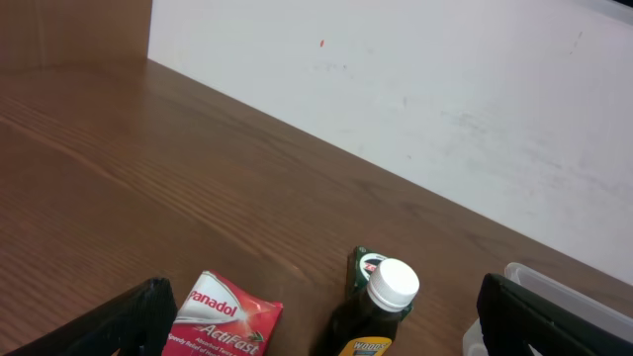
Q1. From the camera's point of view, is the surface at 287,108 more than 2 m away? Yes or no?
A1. No.

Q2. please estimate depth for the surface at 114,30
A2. ~0.575 m.

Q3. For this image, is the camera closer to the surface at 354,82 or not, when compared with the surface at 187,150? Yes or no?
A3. No.

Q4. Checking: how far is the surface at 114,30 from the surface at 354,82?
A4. ~0.445 m.

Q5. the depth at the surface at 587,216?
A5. ~0.548 m.

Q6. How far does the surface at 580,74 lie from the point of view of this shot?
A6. ~0.472 m.

